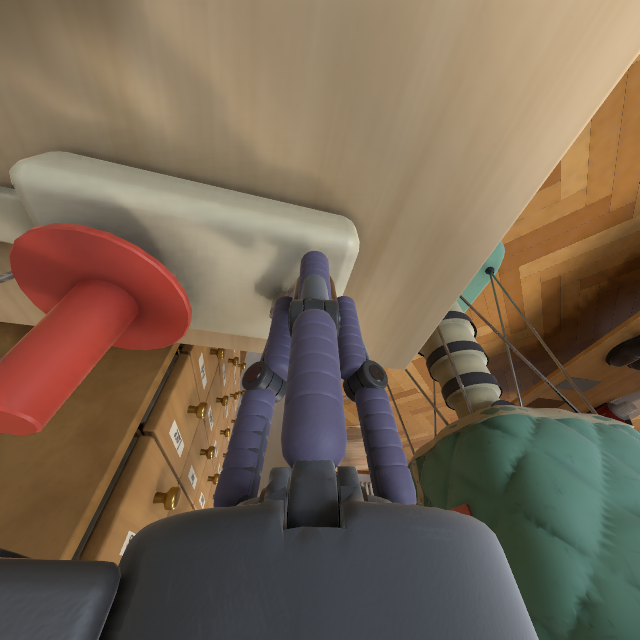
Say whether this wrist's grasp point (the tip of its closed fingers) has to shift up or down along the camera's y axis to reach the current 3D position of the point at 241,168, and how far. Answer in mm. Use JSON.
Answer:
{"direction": "up", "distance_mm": 93}

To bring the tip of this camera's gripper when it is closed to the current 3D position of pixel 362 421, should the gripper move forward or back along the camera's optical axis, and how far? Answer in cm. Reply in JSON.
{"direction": "back", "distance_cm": 3.3}

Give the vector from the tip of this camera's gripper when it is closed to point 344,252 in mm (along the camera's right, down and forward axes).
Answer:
(18, -36, 32)

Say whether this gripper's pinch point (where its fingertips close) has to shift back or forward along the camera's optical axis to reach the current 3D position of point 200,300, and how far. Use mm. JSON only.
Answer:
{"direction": "forward", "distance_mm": 56}

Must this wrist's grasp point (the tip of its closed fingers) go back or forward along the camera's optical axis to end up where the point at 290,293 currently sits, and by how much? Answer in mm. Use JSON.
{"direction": "forward", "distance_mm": 31}

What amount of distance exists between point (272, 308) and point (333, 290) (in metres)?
0.057

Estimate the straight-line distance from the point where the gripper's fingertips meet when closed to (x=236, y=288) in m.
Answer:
0.076

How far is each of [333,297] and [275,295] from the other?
0.220 feet

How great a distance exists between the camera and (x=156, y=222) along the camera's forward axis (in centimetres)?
14.9

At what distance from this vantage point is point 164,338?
0.172 m

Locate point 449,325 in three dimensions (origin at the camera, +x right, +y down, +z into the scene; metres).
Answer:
(0.349, 0.015, 0.694)

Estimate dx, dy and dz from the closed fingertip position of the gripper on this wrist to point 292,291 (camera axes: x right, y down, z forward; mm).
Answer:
(-15, -10, 29)

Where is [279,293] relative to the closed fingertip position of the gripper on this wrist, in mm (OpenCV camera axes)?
(-26, -11, 48)

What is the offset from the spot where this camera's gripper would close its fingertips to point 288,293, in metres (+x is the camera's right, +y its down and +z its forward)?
(-0.017, -0.009, 0.031)

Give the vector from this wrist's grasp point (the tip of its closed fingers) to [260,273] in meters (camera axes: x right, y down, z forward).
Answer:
(-0.038, -0.024, 0.041)

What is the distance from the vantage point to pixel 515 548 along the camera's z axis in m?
0.301

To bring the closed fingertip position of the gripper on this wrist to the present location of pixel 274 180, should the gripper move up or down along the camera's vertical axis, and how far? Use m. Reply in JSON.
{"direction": "up", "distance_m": 0.088}

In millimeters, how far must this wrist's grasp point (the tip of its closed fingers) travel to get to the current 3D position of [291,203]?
95

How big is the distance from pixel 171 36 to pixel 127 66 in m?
0.029

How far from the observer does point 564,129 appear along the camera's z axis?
0.158 meters
